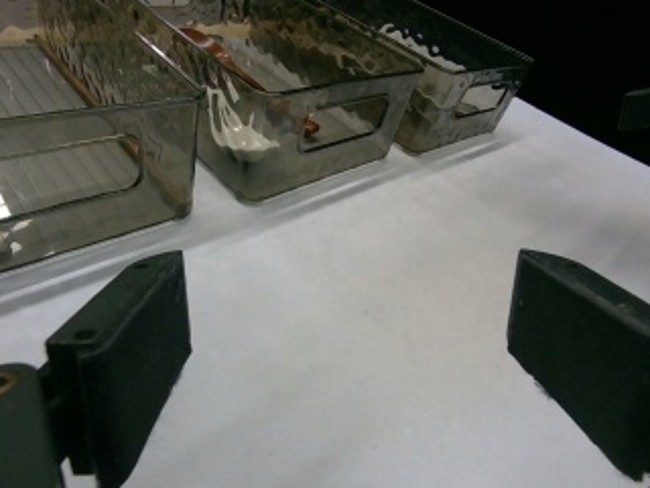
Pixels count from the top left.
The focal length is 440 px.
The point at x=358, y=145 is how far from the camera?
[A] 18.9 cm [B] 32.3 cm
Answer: [B] 32.3 cm
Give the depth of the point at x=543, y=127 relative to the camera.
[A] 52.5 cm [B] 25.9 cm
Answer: [A] 52.5 cm
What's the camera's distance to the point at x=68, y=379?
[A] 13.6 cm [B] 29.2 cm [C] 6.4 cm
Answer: [C] 6.4 cm
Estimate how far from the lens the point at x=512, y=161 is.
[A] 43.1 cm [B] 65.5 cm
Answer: [A] 43.1 cm
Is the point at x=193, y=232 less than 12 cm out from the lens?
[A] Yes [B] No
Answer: [B] No
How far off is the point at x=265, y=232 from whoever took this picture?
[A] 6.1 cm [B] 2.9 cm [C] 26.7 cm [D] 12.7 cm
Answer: [C] 26.7 cm
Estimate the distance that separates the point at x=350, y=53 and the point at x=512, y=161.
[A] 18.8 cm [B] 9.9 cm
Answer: [A] 18.8 cm
